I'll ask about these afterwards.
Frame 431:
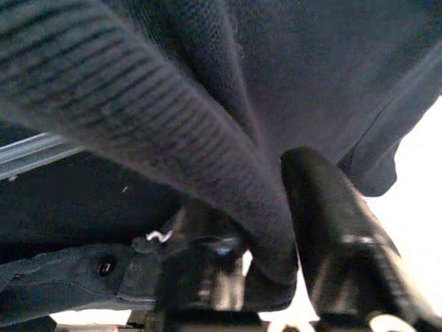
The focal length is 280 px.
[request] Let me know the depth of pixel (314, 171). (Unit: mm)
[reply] About 71 mm
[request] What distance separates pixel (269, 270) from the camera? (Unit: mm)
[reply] About 73 mm
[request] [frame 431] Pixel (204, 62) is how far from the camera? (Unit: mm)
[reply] About 64 mm
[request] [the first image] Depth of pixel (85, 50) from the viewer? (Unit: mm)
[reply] About 61 mm
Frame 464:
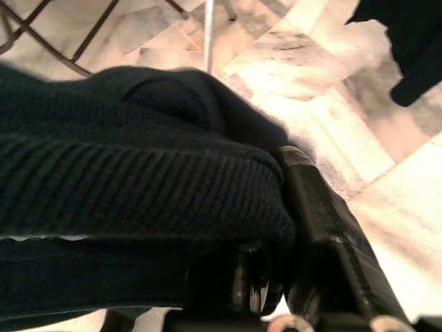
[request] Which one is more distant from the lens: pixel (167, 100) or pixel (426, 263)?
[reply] Pixel (426, 263)
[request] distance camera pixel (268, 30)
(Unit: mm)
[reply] About 985 mm
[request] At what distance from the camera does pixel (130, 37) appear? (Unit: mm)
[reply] About 1025 mm
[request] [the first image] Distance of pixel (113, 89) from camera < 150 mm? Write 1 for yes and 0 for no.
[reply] 1
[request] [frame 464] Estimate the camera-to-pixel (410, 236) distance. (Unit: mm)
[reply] About 687 mm
